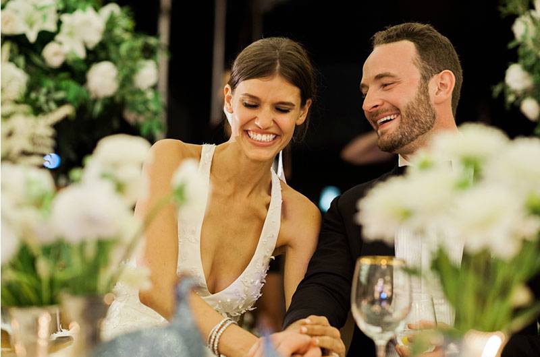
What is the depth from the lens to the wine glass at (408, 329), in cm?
230.8
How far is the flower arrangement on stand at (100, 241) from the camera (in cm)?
164.4
